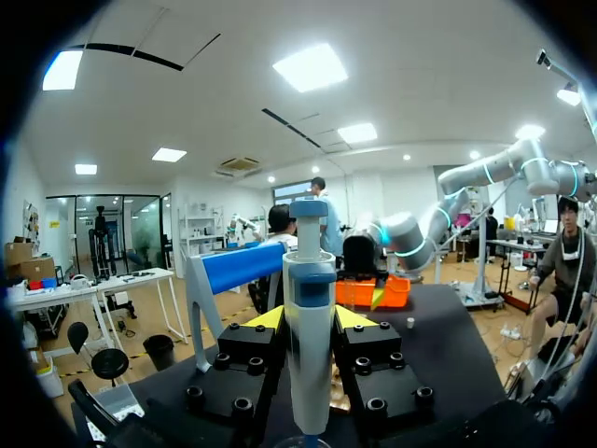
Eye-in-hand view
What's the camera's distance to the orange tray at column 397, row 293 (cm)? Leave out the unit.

62.0

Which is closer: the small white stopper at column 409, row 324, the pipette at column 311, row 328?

pipette

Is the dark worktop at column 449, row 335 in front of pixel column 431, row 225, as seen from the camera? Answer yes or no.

Yes

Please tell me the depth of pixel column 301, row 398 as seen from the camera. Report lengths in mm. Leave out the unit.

83

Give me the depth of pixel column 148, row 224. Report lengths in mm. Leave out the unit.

4324

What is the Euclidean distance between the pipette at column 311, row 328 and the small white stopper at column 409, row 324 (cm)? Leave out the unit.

53.4

